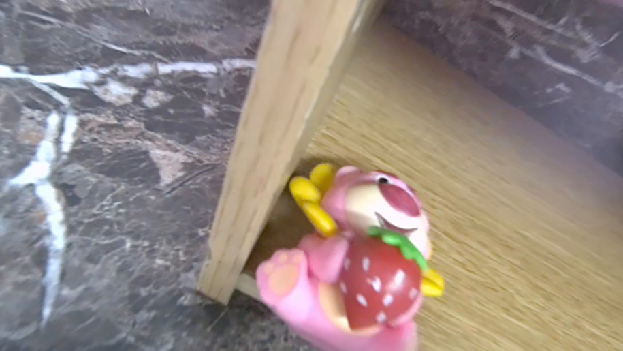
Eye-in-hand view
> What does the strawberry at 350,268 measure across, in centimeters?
2.0 cm, roughly.
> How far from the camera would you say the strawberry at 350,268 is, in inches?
Close to 4.5 in.
